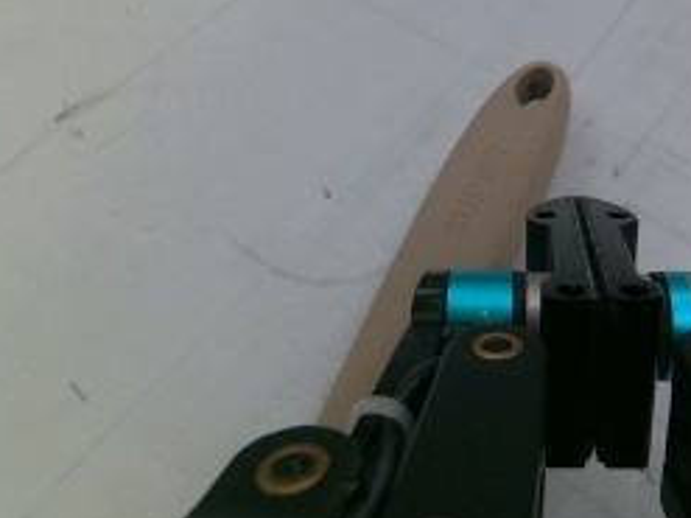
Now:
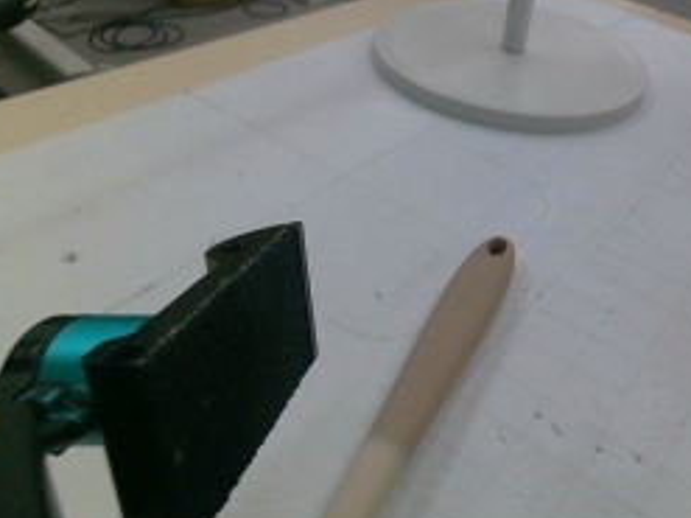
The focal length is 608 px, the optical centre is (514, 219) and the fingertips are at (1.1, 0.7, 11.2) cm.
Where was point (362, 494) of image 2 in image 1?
out of view
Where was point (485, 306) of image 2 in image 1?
[514, 203]
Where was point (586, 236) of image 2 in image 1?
out of view
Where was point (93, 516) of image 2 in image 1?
out of view
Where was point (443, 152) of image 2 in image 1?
out of view
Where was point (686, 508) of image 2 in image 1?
out of view
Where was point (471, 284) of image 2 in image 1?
[487, 161]
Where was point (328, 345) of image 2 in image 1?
[237, 303]
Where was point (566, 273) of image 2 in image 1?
[669, 121]
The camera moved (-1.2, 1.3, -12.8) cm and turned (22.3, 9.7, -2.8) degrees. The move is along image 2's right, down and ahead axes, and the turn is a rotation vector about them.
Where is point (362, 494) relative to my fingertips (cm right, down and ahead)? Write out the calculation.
Same point in image 1: out of view, so can't triangulate
Depth by eye ≈ 18.6 cm
Right of the camera = (x - centre x) × depth / focal length = (362 - 514) × 18.6 / 608 = -4.7 cm
Down from the camera = (y - centre y) × depth / focal length = (494 - 219) × 18.6 / 608 = 8.4 cm
Offset = (right, down, depth) - fingertips = (-4.7, 8.4, 18.6) - (1.1, 0.7, 11.2) = (-5.8, 7.7, 7.4) cm
Between the fingers? no
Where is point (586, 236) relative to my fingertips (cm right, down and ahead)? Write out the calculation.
Same point in image 1: out of view, so can't triangulate
Depth by eye ≈ 31.2 cm
Right of the camera = (x - centre x) × depth / focal length = (586 - 514) × 31.2 / 608 = 3.7 cm
Down from the camera = (y - centre y) × depth / focal length = (236 - 219) × 31.2 / 608 = 0.9 cm
Offset = (right, down, depth) - fingertips = (3.7, 0.9, 31.2) - (1.1, 0.7, 11.2) = (2.6, 0.2, 20.0) cm
Between the fingers? no
